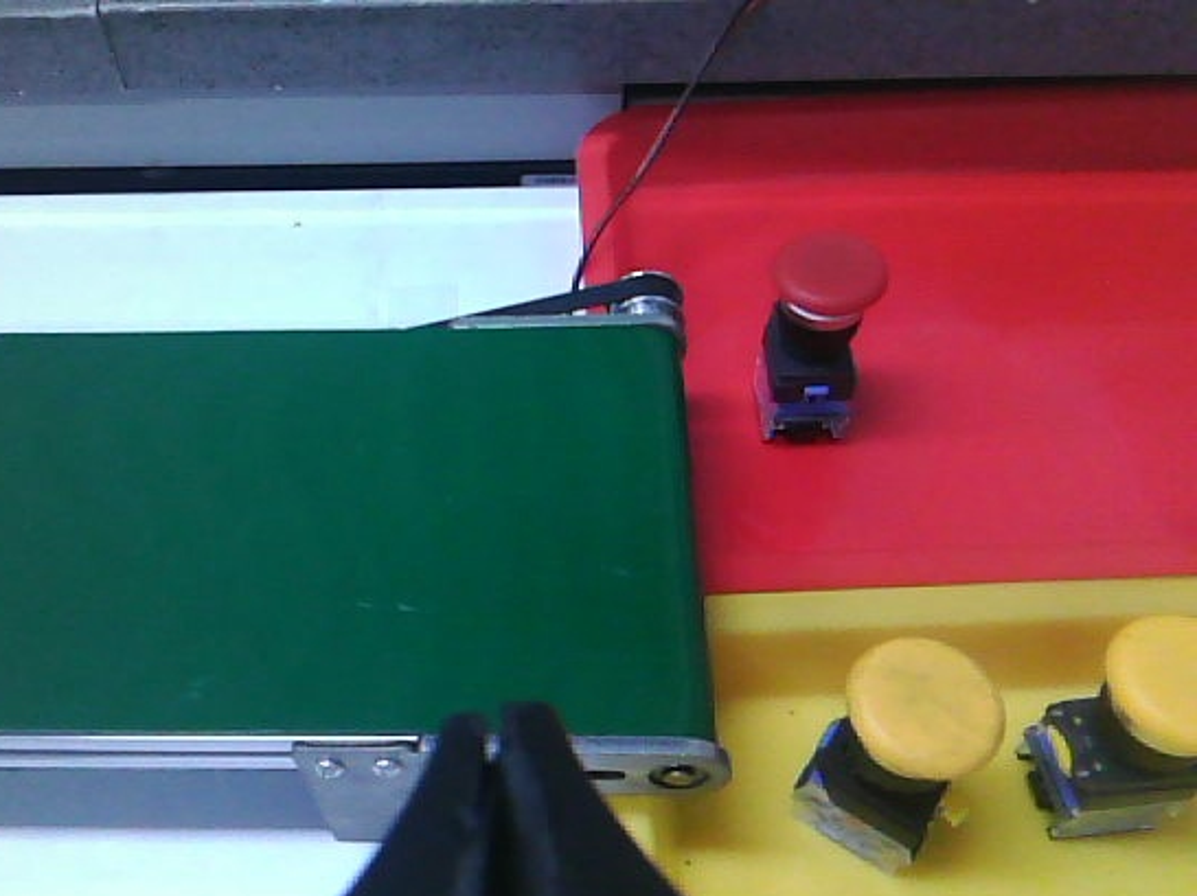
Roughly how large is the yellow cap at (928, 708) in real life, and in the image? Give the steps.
Physical size ≈ 3.6 cm
Endpoints: (849, 708), (1002, 708)
Size in pixels = 1002 - 849 = 153 px
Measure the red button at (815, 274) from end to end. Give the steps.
Physical size ≈ 3.6 cm
Endpoints: (774, 274), (886, 274)
Size in pixels = 886 - 774 = 112 px
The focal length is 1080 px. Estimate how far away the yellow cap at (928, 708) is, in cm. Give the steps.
Distance = focal length * physical size / size in pixels = 1080 * 3.6 / 153 = 25.4 cm
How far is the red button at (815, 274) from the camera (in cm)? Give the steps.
Distance = focal length * physical size / size in pixels = 1080 * 3.6 / 112 = 34.7 cm
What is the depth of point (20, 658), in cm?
30.1
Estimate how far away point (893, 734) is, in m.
0.263
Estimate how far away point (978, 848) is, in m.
0.320
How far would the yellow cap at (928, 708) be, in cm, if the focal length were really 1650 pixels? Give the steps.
Distance = focal length * physical size / size in pixels = 1650 * 3.6 / 153 = 38.8 cm
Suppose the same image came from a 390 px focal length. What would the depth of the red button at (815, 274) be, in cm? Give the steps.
Distance = focal length * physical size / size in pixels = 390 * 3.6 / 112 = 12.5 cm
